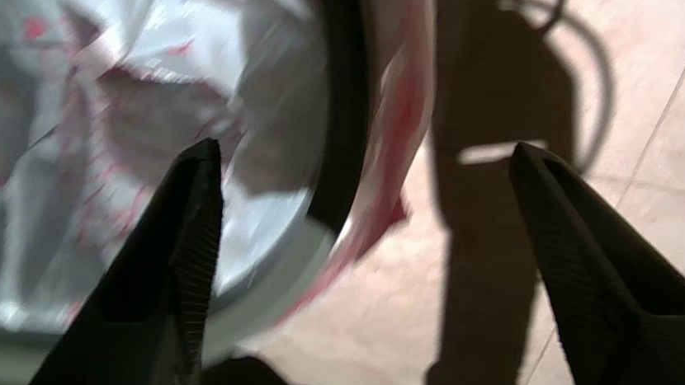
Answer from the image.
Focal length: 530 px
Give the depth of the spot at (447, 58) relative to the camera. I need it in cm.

That's 42.6 cm.

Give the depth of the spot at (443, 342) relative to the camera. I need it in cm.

That's 58.0 cm.

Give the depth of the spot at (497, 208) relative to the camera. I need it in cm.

That's 49.2 cm.

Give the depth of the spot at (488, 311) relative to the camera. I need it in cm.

That's 55.3 cm.

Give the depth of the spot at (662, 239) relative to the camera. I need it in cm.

That's 49.2 cm.

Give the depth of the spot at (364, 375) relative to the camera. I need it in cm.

That's 61.7 cm.

